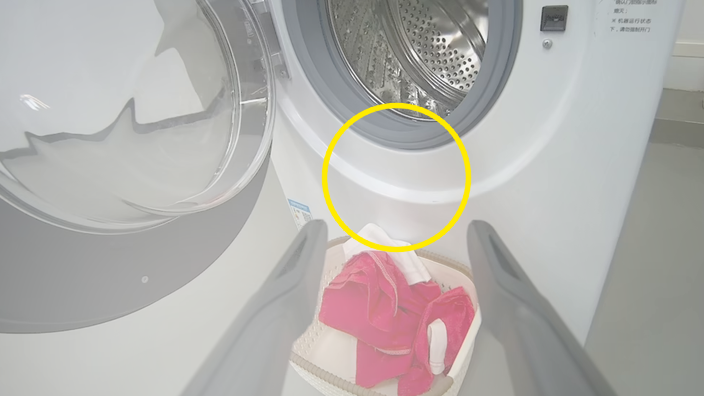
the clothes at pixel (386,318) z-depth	47.0 cm.
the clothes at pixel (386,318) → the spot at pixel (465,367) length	11.5 cm.
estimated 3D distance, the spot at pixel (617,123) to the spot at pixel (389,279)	31.7 cm.
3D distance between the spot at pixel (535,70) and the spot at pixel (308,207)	48.9 cm.
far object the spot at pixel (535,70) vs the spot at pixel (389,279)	The spot at pixel (389,279).
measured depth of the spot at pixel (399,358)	50.0 cm.
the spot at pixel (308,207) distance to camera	71.9 cm.
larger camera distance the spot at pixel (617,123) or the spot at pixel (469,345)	The spot at pixel (469,345).
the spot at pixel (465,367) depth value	41.2 cm.
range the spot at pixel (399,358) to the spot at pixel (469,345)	14.9 cm.
